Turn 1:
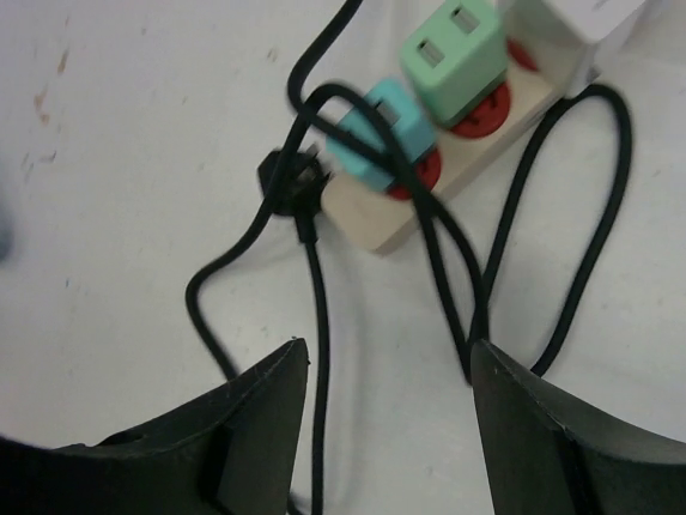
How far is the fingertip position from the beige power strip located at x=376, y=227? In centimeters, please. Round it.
11

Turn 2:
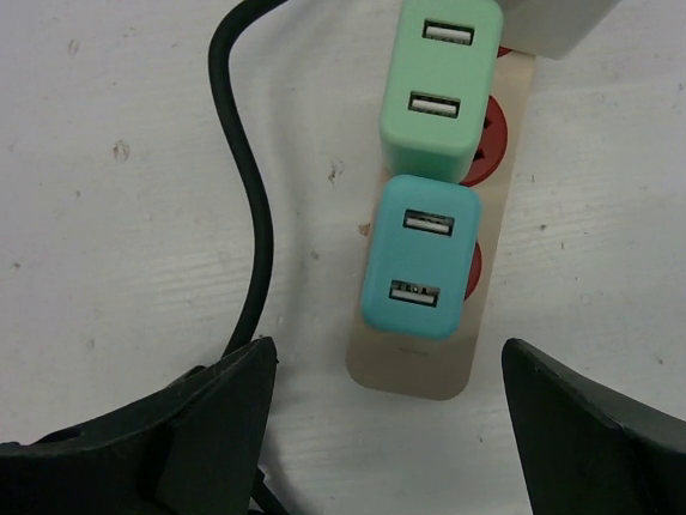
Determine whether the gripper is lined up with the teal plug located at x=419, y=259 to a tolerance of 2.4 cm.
No

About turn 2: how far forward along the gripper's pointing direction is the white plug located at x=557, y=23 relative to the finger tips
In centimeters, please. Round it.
8

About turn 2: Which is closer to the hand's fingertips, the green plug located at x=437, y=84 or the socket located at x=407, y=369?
socket

